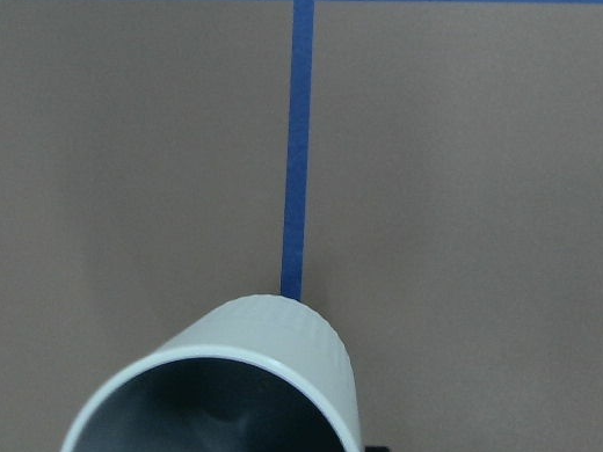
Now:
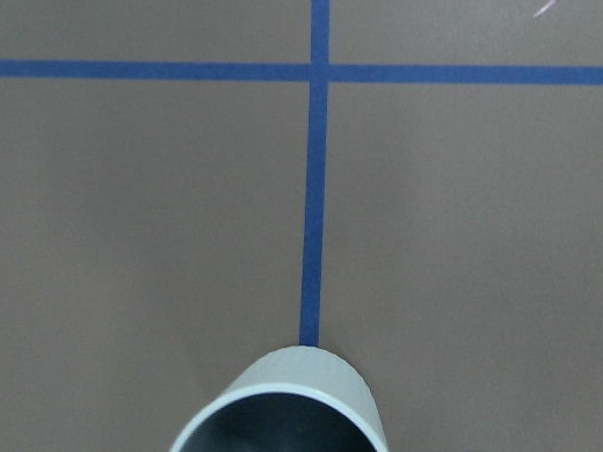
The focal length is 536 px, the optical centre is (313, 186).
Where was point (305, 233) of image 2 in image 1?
[288, 166]
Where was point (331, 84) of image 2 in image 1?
[317, 2]
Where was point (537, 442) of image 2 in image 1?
[534, 388]
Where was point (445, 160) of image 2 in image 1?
[442, 86]
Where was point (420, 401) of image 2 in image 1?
[409, 345]
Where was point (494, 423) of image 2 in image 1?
[488, 368]
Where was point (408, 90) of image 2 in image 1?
[403, 10]
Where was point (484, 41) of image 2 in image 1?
out of view
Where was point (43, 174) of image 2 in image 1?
[5, 101]
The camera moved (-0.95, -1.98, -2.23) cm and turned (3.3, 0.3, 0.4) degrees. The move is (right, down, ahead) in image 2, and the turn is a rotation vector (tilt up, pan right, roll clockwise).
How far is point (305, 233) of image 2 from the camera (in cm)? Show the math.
Same point in image 1: (288, 166)
Lens distortion: small
Corrected for the turn = (288, 166) rotated by (-3.3, -0.3, -0.4) degrees = (285, 197)
Parallax in y = 197 - 233 = -36 px
Pixels from centre = 197 - 186 = 11 px
Depth = (focal length * move down - pixels from centre * move ahead) / parallax = (536 * (-1.98) - 11 * (-2.23)) / (-36) = (-1061.28 - (-24.53)) / (-36) = -1036.75 / (-36) = 28.8 cm
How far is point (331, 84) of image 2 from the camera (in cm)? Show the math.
Same point in image 1: (317, 2)
Lens distortion: small
Corrected for the turn = (317, 2) rotated by (-3.3, -0.3, -0.4) degrees = (313, 36)
Parallax in y = 36 - 84 = -48 px
Pixels from centre = 36 - 186 = -150 px
Depth = (focal length * move down - pixels from centre * move ahead) / parallax = (536 * (-1.98) - (-150) * (-2.23)) / (-48) = (-1061.28 - 334.5) / (-48) = -1395.78 / (-48) = 29.1 cm
